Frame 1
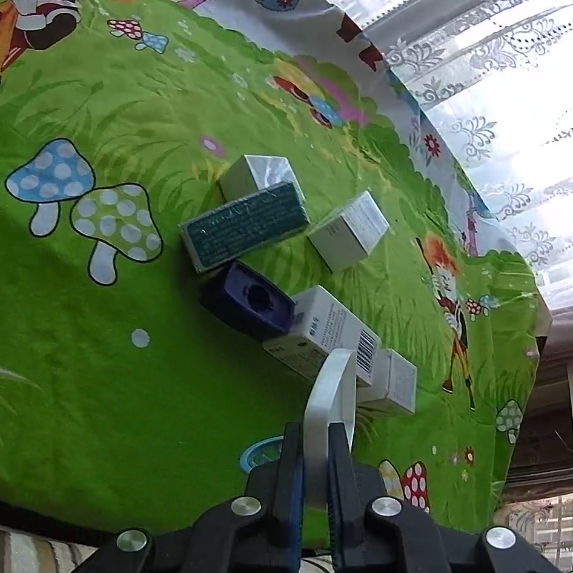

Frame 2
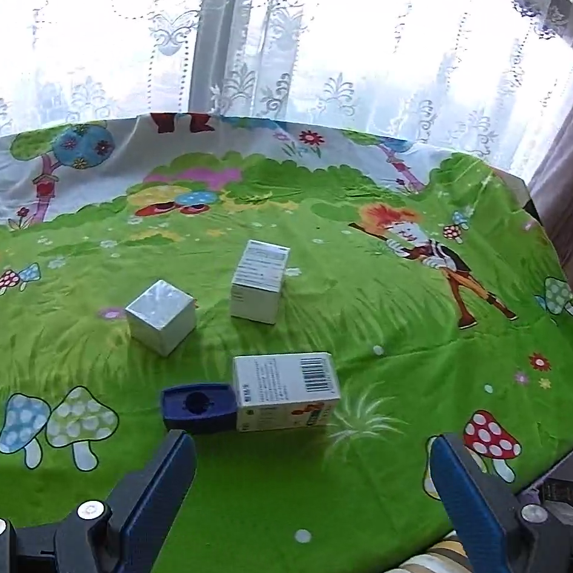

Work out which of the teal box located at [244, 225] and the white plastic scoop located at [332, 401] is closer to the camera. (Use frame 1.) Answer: the white plastic scoop
